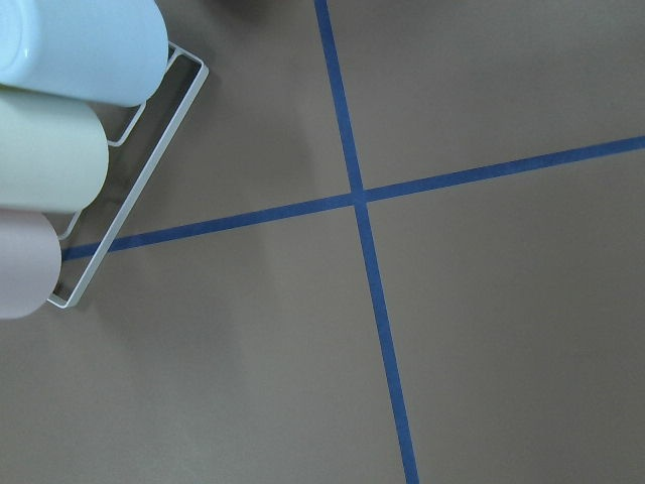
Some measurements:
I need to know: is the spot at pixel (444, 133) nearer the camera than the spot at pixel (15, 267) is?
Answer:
nope
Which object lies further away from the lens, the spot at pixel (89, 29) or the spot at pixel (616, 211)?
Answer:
the spot at pixel (616, 211)
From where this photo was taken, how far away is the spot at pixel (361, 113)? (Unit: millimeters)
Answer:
approximately 371 millimetres
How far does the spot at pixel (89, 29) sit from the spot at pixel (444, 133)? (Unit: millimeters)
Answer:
approximately 251 millimetres
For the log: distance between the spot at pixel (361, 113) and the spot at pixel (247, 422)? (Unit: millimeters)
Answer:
approximately 262 millimetres
